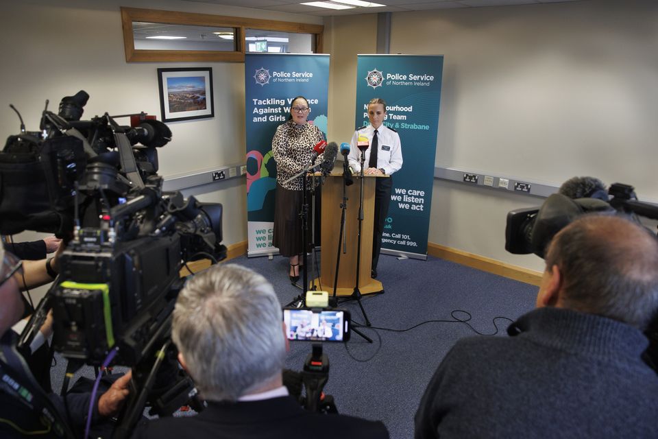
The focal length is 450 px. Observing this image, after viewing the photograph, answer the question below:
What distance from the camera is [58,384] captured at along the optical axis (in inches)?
112

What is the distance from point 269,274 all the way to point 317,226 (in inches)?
26.0

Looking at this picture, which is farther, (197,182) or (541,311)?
(197,182)

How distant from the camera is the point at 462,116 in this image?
4.55m

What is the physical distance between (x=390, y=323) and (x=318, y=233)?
1.31 metres

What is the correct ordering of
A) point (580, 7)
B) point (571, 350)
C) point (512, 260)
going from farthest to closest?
point (512, 260)
point (580, 7)
point (571, 350)

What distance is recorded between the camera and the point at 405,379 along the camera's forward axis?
295 cm

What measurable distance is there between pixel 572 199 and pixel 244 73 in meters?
3.77

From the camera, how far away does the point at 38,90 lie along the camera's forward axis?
10.1 ft

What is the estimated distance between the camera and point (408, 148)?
463cm

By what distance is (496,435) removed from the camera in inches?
36.0

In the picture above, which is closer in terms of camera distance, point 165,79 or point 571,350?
point 571,350

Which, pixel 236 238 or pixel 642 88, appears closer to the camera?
pixel 642 88

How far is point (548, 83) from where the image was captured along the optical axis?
3.97 metres

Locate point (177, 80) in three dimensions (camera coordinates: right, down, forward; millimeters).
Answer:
(-1340, -1225, 3990)

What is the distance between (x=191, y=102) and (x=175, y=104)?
0.55ft

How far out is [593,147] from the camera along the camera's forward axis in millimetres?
3830

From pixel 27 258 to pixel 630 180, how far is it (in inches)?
169

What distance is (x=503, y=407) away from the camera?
93cm

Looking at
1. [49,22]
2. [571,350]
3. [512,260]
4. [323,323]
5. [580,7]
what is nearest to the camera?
[571,350]

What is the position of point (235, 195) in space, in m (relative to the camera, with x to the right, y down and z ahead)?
(-0.98, -0.25, 4.75)

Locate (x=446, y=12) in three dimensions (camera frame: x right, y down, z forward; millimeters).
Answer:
(1147, -2016, 4410)

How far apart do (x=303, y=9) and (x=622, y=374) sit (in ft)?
14.5
